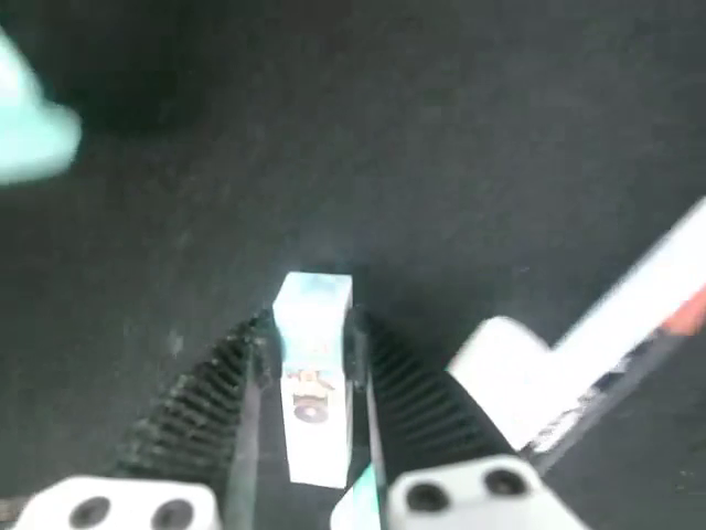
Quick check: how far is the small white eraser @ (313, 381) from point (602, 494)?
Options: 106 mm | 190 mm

106 mm

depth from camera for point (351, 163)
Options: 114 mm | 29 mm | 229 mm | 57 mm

114 mm

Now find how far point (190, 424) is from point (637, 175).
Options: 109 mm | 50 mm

109 mm

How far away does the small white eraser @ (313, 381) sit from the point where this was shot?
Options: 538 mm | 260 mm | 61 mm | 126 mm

126 mm

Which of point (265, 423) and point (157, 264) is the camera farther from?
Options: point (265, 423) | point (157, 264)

point (265, 423)

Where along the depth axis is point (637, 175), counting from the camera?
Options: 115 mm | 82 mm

115 mm

